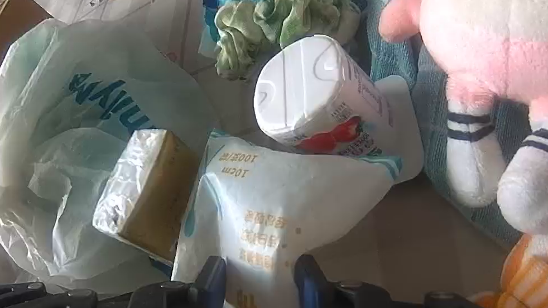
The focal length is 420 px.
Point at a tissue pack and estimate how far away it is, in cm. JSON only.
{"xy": [146, 196], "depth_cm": 17.1}
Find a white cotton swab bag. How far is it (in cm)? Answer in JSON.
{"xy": [252, 213], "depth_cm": 13.1}
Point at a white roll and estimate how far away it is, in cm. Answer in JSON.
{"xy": [319, 101], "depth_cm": 16.2}
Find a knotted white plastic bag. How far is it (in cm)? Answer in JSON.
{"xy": [73, 129], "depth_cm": 22.3}
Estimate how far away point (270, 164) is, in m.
0.14
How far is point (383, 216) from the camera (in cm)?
19.8
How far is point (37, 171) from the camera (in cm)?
21.6
